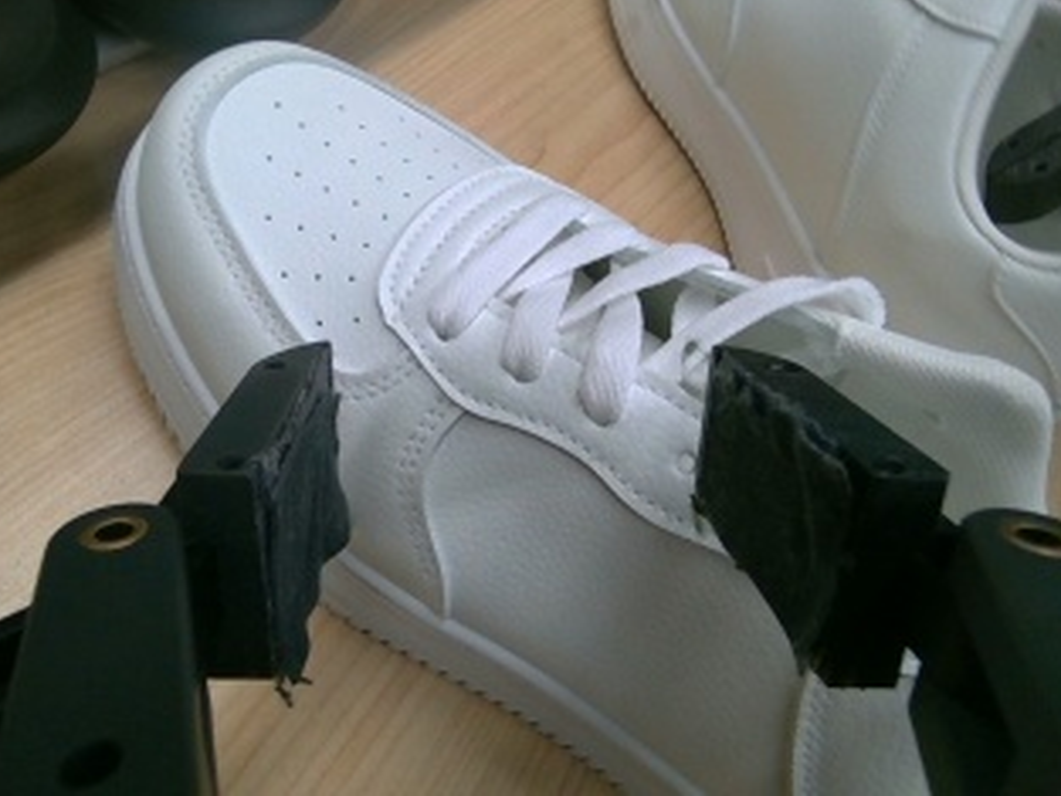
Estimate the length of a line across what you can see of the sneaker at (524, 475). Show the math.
True size: about 10.3 cm
Edges: (444, 667), (630, 227)
Size in pixels = sqrt((630 - 444)^2 + (667 - 227)^2) = 478 px
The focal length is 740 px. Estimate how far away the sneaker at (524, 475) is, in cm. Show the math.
Distance = focal length * true size / size in pixels = 740 * 10.3 / 478 = 15.9 cm
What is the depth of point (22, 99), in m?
0.166
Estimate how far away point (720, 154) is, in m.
0.277
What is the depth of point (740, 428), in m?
0.093
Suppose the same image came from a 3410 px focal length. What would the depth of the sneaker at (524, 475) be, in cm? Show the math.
Distance = focal length * true size / size in pixels = 3410 * 10.3 / 478 = 73.5 cm
